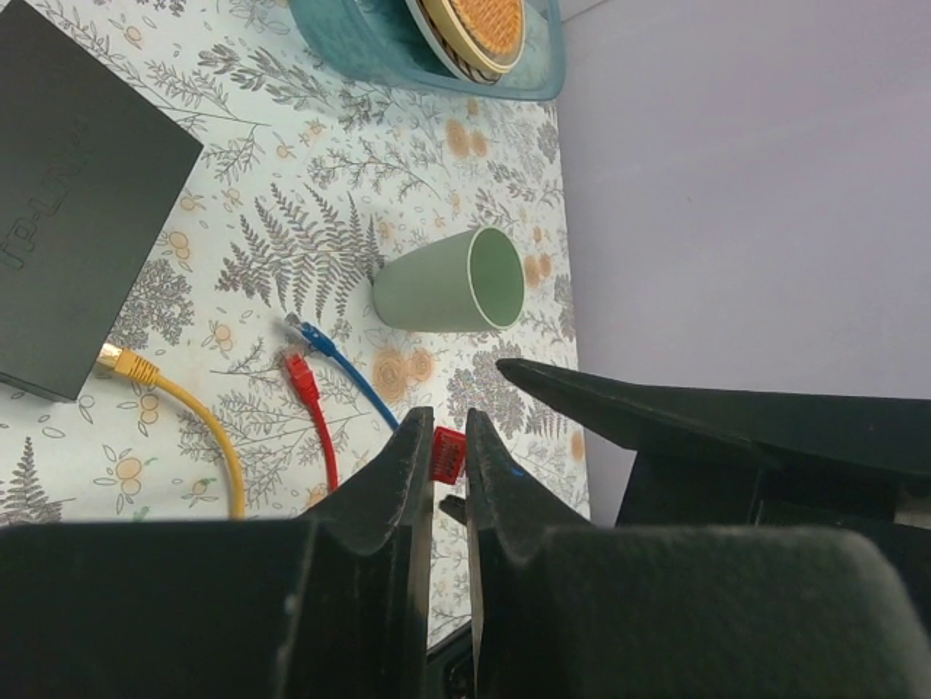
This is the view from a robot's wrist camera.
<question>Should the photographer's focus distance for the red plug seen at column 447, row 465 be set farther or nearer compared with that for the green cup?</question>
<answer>nearer</answer>
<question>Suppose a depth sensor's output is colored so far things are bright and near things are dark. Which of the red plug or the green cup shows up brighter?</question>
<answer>the green cup</answer>
